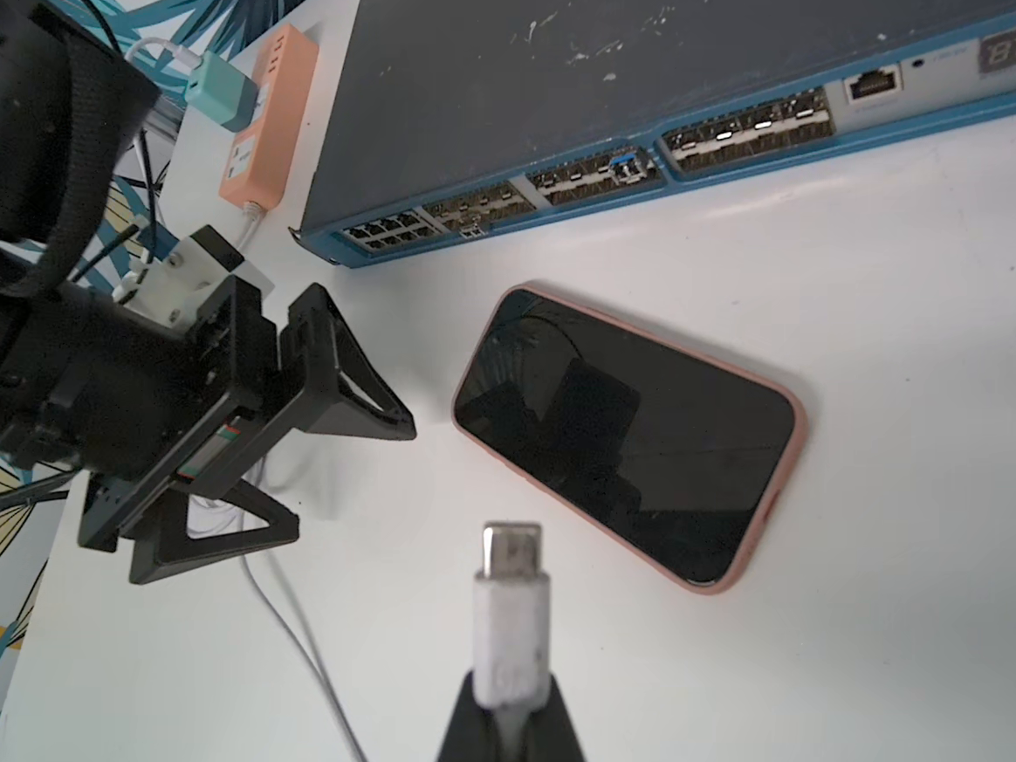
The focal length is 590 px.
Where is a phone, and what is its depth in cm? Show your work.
Location: (651, 432)
Edge pixels: (583, 515), (665, 343)
Apparent size = sqrt((665 - 583)**2 + (515 - 343)**2) = 191 px
Actual size ~ 7.4 cm
Depth = focal length * actual size / apparent size = 590 * 7.4 / 191 = 22.9 cm
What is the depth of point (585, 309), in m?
0.270
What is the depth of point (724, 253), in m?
0.242
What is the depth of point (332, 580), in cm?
32.4
